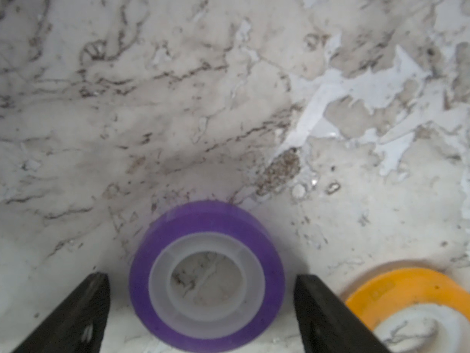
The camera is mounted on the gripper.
the purple tape roll depth (from camera) ... 0.084 m
the purple tape roll width estimate ... 0.053 m
